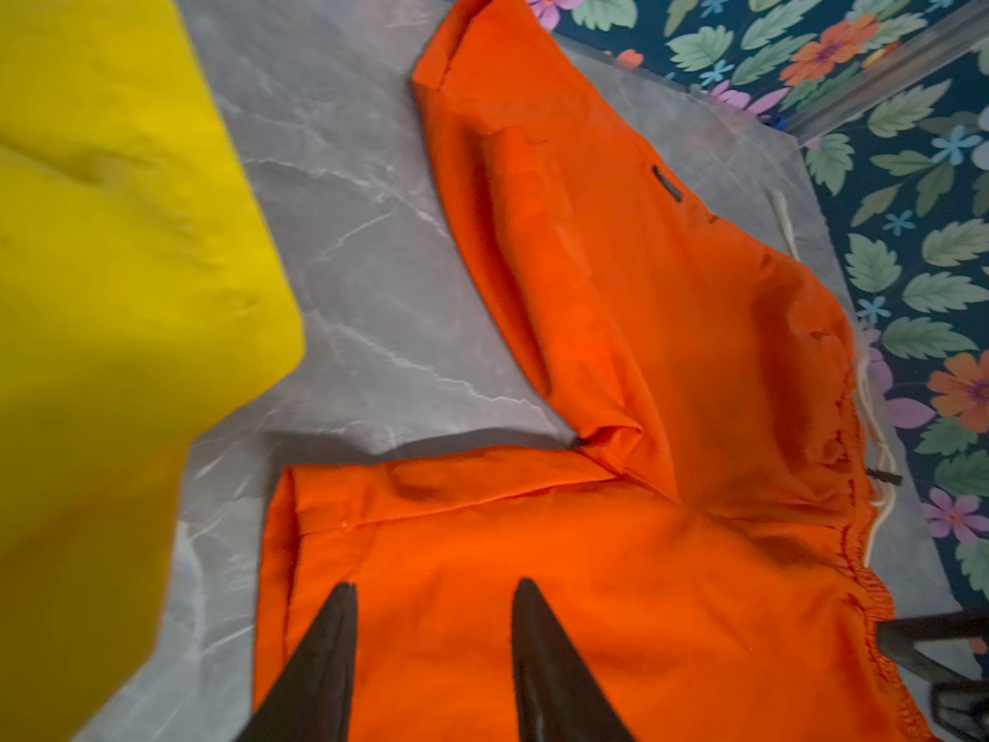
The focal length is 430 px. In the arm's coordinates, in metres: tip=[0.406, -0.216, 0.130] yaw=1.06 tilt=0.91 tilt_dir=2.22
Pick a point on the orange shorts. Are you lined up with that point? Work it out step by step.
Orange shorts: pixel (685, 535)
Where the gripper would land if lowered straight down: (321, 570)
Offset right in the picture ≈ 0.237 m
Offset up in the picture ≈ 0.008 m
Picture right, in the arm's axes = (cos(yaw), sin(yaw)) = (cos(1.06), sin(1.06)) = (0.489, 0.872)
Picture up, in the arm's axes = (-sin(yaw), cos(yaw)) = (-0.872, 0.489)
Move = offset right × picture right + offset up × picture up = 0.237 × (0.489, 0.872) + 0.008 × (-0.872, 0.489) = (0.109, 0.211) m
Target = tip + move = (0.406, -0.216) + (0.109, 0.211) = (0.515, -0.005) m
Length of the move = √(0.109² + 0.211²) = 0.237 m
Lined up (within 0.02 m)? 0.237 ≥ 0.02, so no
